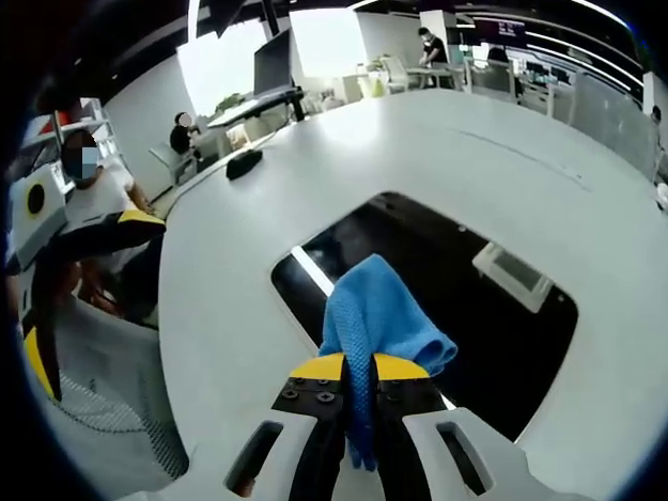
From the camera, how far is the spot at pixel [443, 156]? 28 cm.
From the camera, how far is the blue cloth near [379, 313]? 12 cm.
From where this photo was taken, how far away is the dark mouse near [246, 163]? 41 cm.
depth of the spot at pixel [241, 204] 31 cm.
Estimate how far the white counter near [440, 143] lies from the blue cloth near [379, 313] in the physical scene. 33 cm.
